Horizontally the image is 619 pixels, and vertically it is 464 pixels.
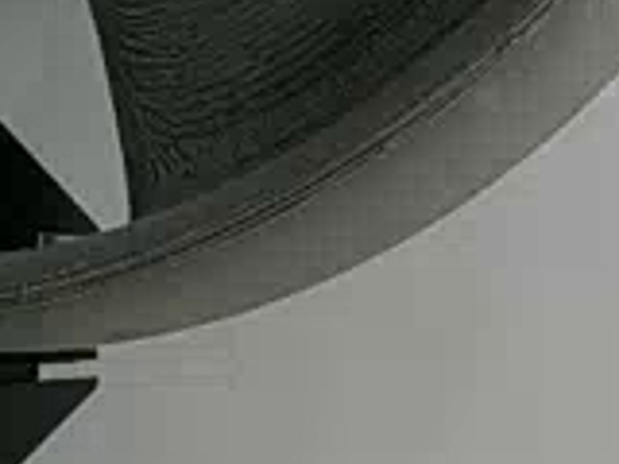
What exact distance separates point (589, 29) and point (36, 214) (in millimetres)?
96

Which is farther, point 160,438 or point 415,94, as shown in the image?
point 160,438

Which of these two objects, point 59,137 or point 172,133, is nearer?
point 172,133

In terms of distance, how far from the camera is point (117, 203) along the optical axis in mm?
324

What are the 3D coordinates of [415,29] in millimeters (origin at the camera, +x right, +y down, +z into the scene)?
(16, -30, 127)

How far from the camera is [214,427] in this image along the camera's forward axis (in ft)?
1.05

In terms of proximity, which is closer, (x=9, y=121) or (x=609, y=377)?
(x=609, y=377)

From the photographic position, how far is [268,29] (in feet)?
0.45

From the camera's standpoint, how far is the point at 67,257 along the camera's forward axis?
0.11 metres

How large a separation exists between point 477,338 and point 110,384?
140mm

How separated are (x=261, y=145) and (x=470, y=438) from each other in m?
0.20

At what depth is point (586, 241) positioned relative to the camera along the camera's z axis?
291 mm

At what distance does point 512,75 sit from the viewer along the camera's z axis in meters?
0.10

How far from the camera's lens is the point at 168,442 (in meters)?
0.32

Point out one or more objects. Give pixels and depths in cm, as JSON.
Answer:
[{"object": "wheel", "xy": [384, 191], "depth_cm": 10.6}]

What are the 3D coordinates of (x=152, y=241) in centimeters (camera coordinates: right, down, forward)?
(-1.9, 0.1, 10.9)

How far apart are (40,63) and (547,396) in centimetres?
22.2

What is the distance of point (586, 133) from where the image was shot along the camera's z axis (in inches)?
11.43
